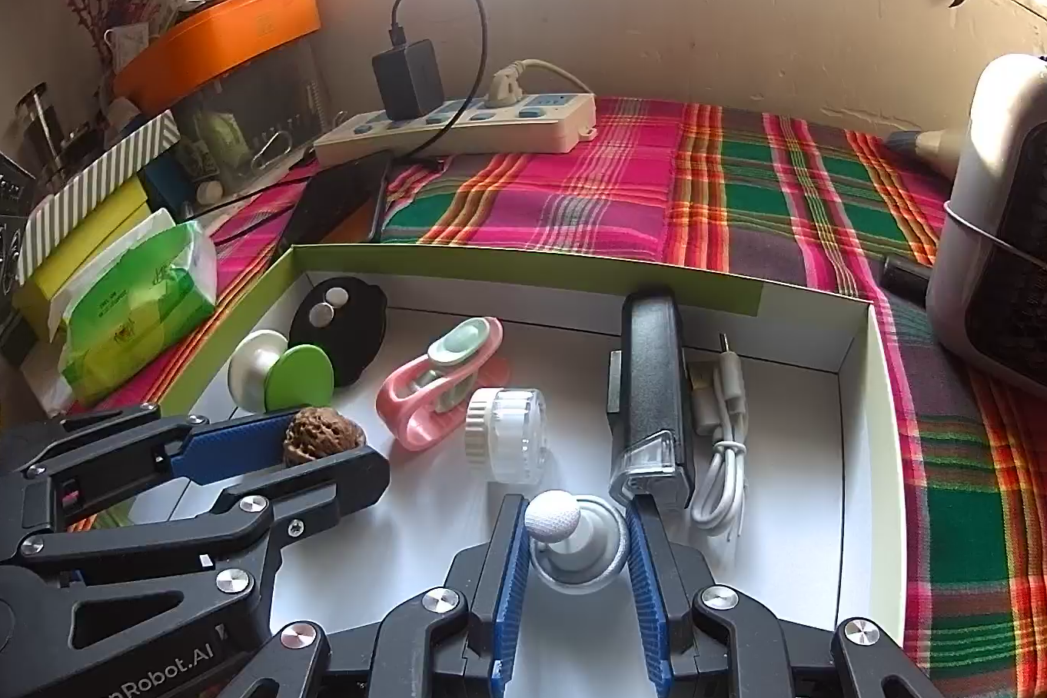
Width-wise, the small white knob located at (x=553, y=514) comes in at 0.013 m.
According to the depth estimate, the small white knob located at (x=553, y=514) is 0.098 m from the camera.
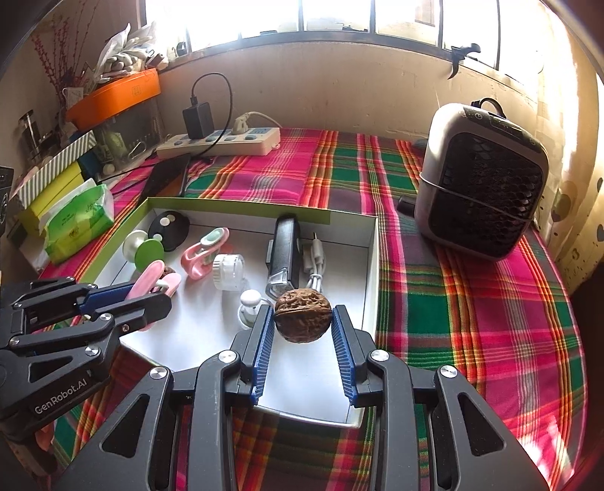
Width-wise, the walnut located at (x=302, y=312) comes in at 0.028 m.
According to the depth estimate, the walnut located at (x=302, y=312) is 0.108 m from the camera.
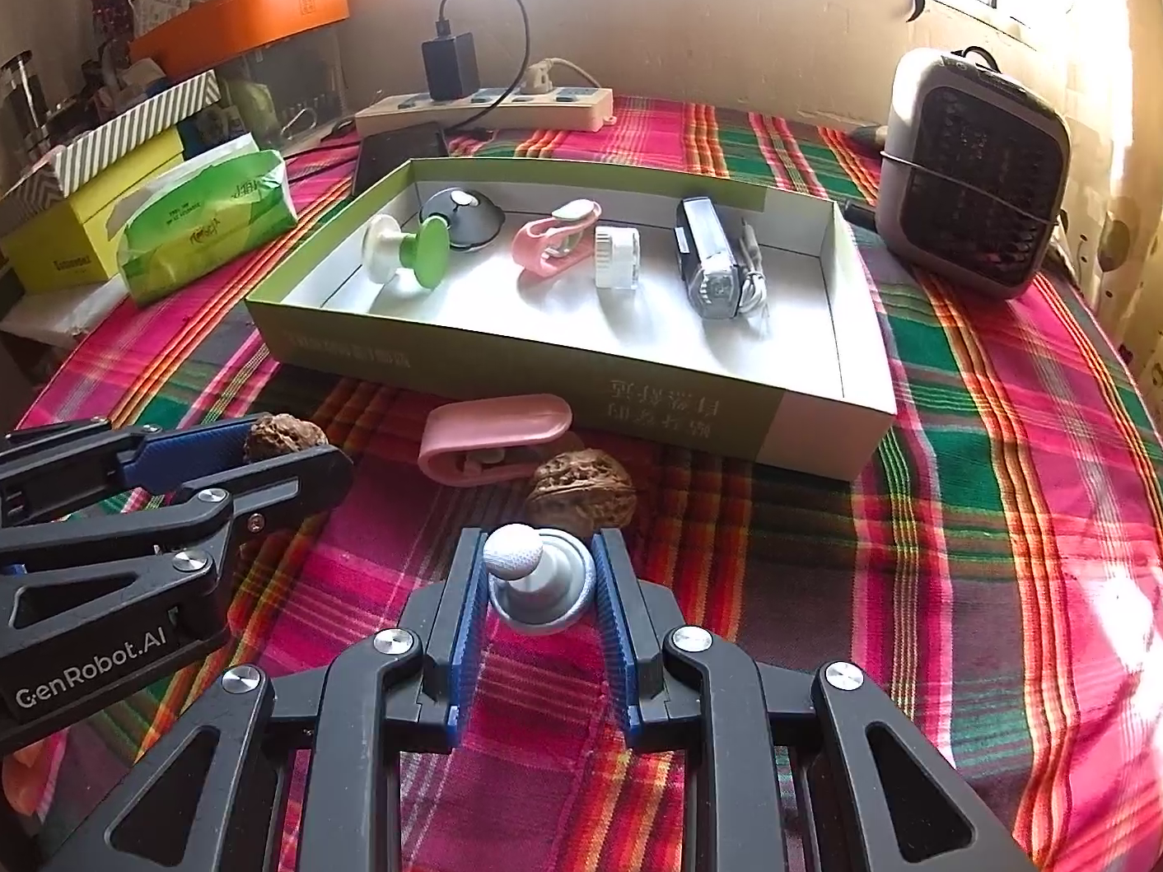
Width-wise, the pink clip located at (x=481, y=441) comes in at 0.025 m.
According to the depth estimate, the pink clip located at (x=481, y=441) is 0.143 m from the camera.
